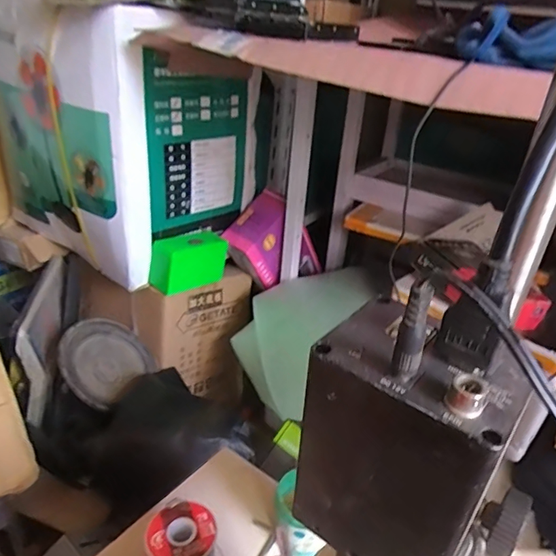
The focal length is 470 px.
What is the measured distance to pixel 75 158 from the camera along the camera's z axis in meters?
0.836

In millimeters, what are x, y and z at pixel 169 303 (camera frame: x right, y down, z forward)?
(-224, 55, 979)

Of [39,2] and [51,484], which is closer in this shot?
[39,2]

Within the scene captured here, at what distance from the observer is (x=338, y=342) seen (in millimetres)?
158

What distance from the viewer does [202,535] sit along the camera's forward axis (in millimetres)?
410

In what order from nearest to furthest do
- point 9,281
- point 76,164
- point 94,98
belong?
point 94,98
point 76,164
point 9,281

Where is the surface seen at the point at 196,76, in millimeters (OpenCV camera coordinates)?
(-143, -355, 859)

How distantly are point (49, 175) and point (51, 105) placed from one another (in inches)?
7.73

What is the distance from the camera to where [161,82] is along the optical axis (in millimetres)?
800

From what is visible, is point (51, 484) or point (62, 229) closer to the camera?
point (51, 484)

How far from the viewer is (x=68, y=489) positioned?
82.7 cm

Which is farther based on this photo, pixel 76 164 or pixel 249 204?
pixel 249 204

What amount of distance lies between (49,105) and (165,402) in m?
0.530

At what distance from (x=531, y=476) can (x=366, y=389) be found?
2.758ft

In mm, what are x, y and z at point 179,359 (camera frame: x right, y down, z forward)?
(-217, 182, 1034)

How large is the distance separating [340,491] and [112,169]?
764 mm

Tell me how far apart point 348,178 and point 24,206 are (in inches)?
30.49

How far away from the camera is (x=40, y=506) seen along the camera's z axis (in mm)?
833

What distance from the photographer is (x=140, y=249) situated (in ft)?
3.003

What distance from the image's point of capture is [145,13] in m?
0.724

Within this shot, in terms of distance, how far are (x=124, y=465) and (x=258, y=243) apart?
0.516 m

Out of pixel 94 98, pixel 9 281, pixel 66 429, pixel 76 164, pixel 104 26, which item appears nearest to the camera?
pixel 104 26

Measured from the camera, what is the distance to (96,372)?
924 millimetres
